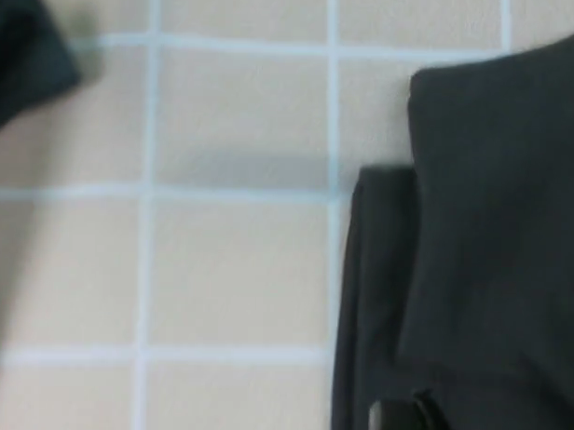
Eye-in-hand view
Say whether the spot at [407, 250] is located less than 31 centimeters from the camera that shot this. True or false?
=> true
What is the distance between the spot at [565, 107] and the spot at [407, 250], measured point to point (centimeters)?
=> 5.5 centimeters
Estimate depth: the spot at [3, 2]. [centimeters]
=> 19.5 centimeters
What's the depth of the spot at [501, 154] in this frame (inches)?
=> 8.0 inches
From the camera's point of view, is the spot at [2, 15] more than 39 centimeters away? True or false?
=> false
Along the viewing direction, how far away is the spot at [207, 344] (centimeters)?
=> 18.9 centimeters
